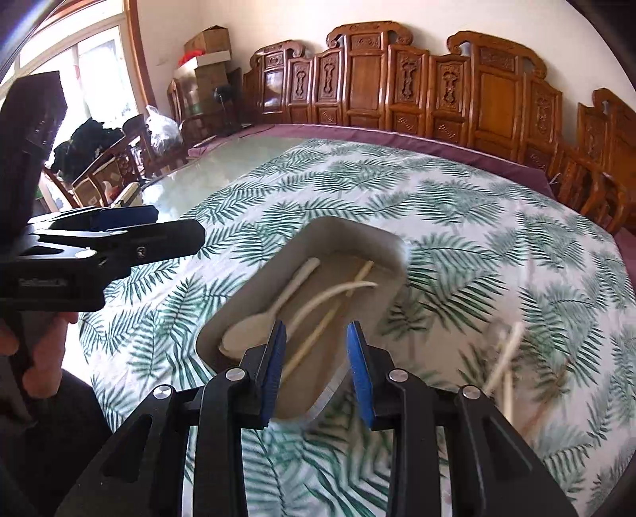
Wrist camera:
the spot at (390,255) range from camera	26.2 cm
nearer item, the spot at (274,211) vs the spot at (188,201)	The spot at (274,211)
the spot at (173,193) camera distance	57.0 cm
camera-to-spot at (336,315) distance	24.9 cm
